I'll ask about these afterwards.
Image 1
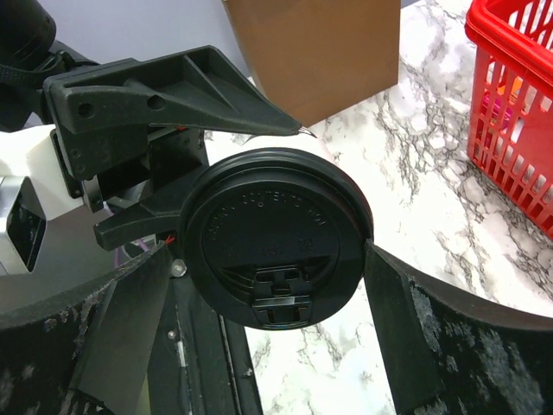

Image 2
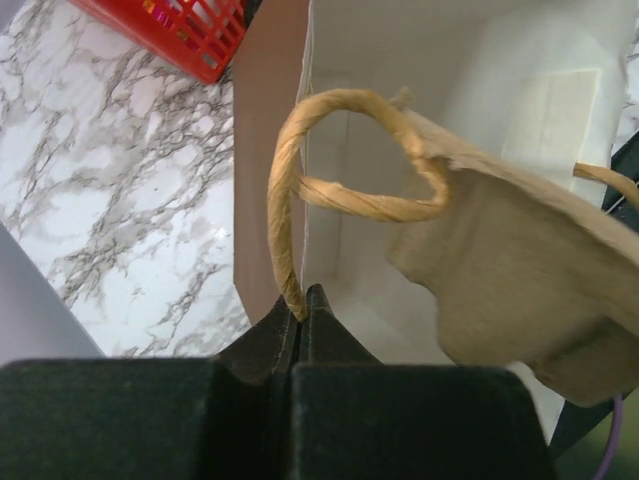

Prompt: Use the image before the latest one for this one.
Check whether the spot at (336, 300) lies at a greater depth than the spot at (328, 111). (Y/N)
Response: N.

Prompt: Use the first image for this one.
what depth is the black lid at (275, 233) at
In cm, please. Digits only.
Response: 14.3

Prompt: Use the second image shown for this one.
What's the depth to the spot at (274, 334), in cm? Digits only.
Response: 9.6

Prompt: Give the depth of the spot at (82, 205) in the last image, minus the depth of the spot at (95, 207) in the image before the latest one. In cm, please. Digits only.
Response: 28.5

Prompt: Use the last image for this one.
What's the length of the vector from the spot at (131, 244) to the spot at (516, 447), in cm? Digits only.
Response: 52.3

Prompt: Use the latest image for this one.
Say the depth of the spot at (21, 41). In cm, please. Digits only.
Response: 54.9

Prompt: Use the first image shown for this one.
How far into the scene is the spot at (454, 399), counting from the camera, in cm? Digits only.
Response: 7.5

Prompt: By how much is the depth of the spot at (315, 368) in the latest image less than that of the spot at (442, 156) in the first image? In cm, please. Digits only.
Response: 46.3

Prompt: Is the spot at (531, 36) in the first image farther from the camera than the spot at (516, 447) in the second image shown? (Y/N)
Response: Y.

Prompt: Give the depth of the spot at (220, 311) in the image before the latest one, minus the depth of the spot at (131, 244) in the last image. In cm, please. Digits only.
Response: -32.1

